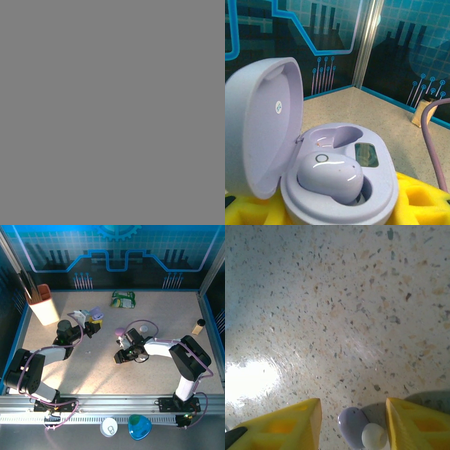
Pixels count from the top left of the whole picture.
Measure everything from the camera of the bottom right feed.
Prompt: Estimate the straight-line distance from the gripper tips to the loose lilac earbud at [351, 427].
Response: Around 1.3 cm to the loose lilac earbud at [351, 427].

